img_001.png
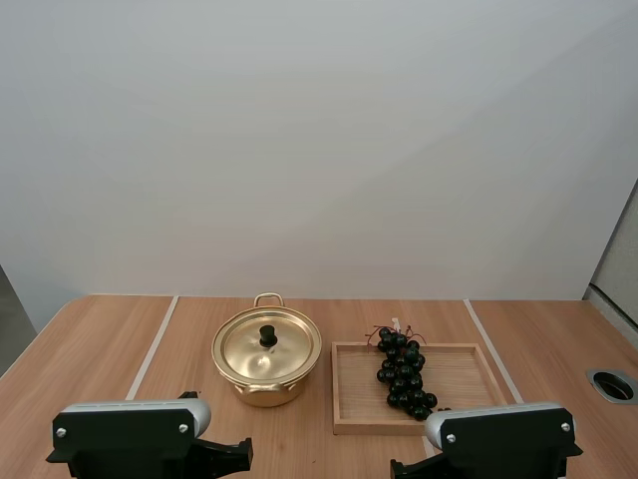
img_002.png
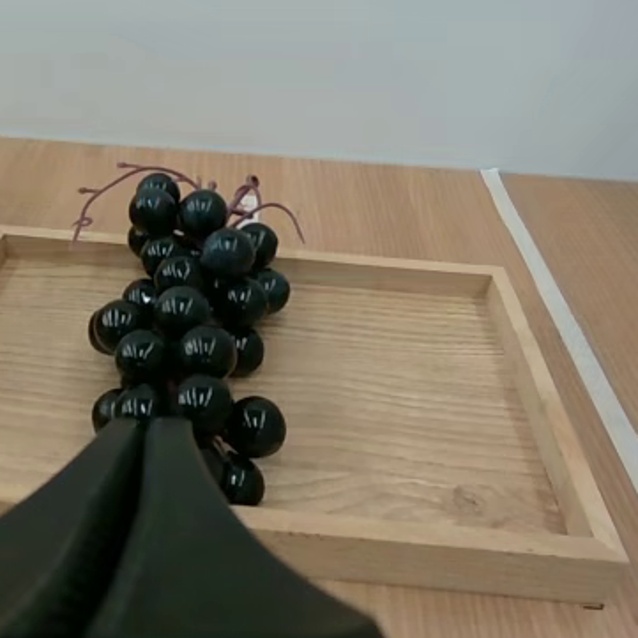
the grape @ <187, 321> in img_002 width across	0.020 m
